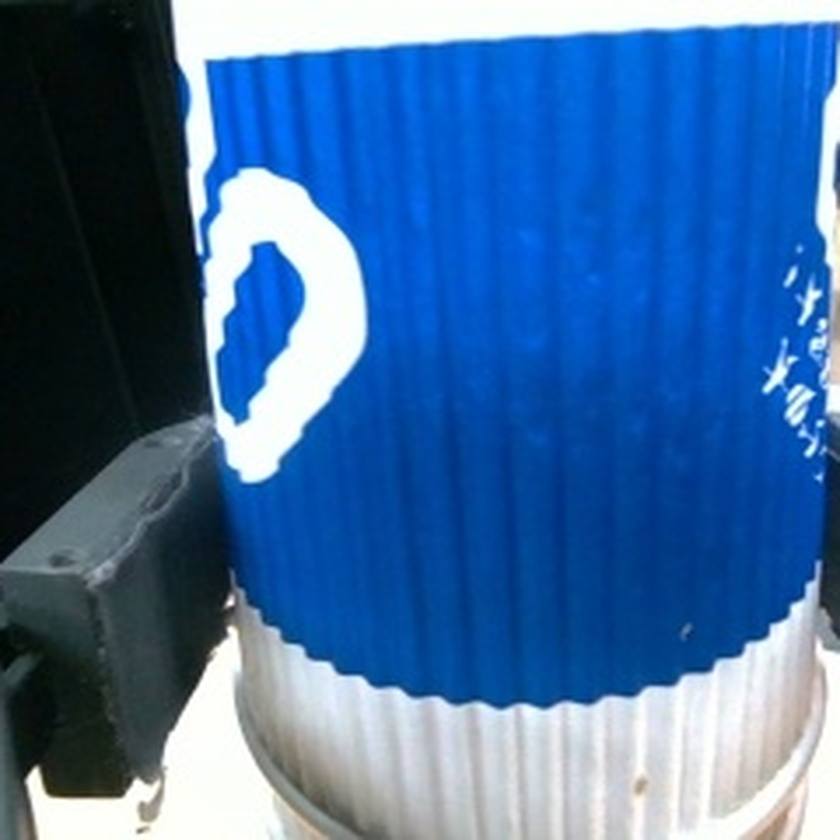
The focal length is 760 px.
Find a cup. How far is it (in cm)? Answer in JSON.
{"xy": [512, 183], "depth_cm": 5.5}
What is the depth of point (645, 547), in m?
0.064
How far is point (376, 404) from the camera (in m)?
0.062
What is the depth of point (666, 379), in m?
0.060
